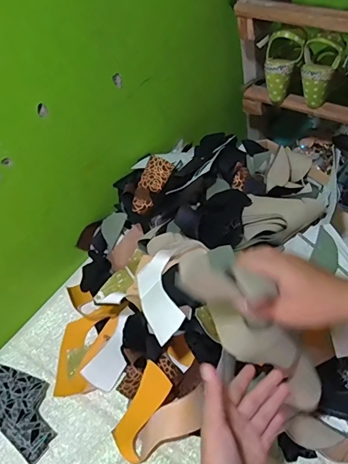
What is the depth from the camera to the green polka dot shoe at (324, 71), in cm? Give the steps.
Edges: (327, 36), (314, 108)
Physical span across the view ≈ 15.1 cm
Apparent span = √((327 - 314)² + (108 - 36)²) = 73 px
Focal length ≈ 400 px
Distance = focal length · physical span / apparent span = 400 · 15.1 / 73 = 82.7 cm
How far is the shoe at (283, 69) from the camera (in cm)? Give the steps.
Edges: (288, 27), (275, 104)
Physical span across the view ≈ 16.4 cm
Apparent span = √((288 - 275)² + (104 - 27)²) = 78 px
Distance = focal length · physical span / apparent span = 400 · 16.4 / 78 = 84.1 cm
